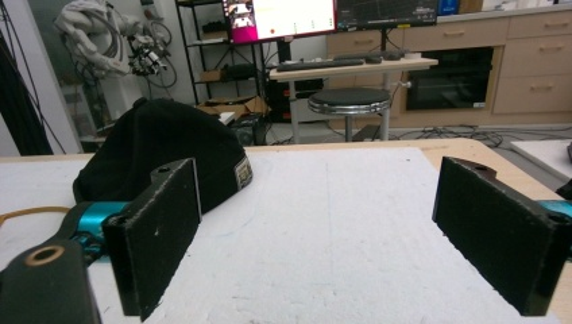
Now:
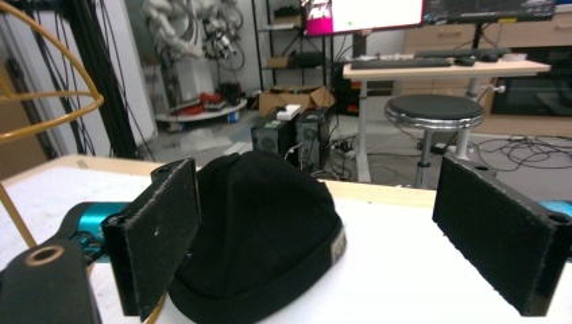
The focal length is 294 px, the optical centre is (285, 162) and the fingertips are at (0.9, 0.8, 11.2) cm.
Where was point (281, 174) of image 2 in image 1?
[185, 112]
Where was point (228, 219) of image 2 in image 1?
[136, 145]
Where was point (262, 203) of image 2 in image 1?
[169, 135]
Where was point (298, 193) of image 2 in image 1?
[204, 131]
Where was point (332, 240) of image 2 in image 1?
[235, 166]
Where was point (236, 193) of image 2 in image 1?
[142, 124]
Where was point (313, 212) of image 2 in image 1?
[219, 147]
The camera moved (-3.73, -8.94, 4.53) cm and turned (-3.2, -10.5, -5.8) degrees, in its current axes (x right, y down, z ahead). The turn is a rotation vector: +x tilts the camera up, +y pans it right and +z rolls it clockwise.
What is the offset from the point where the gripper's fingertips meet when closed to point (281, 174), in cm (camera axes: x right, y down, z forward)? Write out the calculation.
Match in image 1: (185, 112)
Lens distortion: small
Without the rotation = (185, 112) rotated by (3.2, 10.5, 5.8) degrees = (247, 90)
Shift in y = 90 - 174 = -84 px
Pixels from centre = 90 - 162 = -72 px
Depth = (focal length * move down - pixels from centre * move ahead) / shift = (294 * (-8.94) - (-72) * 4.53) / (-84) = (-2628.36 - (-326.16)) / (-84) = -2302.2 / (-84) = 27.4 cm
Right of the camera = (x - centre x) * depth / focal length = (281 - 285) * 27.4 / 294 = -0.4 cm
Down from the camera = (y - centre y) * depth / focal length = (174 - 162) * 27.4 / 294 = 1.1 cm
Offset = (right, down, depth) - fingertips = (-0.4, 1.1, 27.4) - (0.9, 0.8, 11.2) = (-1.3, 0.3, 16.2) cm
Would closing now pinch that exact spot? no
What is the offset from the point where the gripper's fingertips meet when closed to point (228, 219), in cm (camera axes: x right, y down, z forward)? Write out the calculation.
Match in image 1: (136, 145)
Lens distortion: small
Without the rotation = (136, 145) rotated by (3.2, 10.5, 5.8) degrees = (201, 119)
Shift in y = 119 - 219 = -100 px
Pixels from centre = 119 - 162 = -43 px
Depth = (focal length * move down - pixels from centre * move ahead) / shift = (294 * (-8.94) - (-43) * 4.53) / (-100) = (-2628.36 - (-194.79)) / (-100) = -2433.57 / (-100) = 24.3 cm
Right of the camera = (x - centre x) * depth / focal length = (228 - 285) * 24.3 / 294 = -4.7 cm
Down from the camera = (y - centre y) * depth / focal length = (219 - 162) * 24.3 / 294 = 4.7 cm
Offset = (right, down, depth) - fingertips = (-4.7, 4.7, 24.3) - (0.9, 0.8, 11.2) = (-5.6, 3.9, 13.1) cm
Would closing now pinch that exact spot? no
